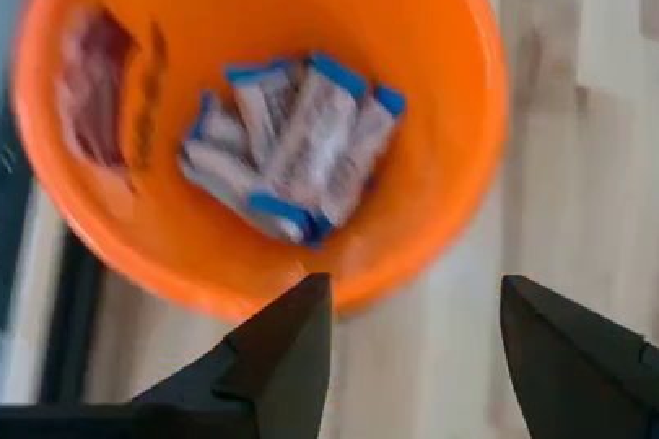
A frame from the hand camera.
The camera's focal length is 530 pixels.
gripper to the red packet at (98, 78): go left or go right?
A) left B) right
A
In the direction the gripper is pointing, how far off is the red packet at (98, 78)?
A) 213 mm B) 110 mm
B
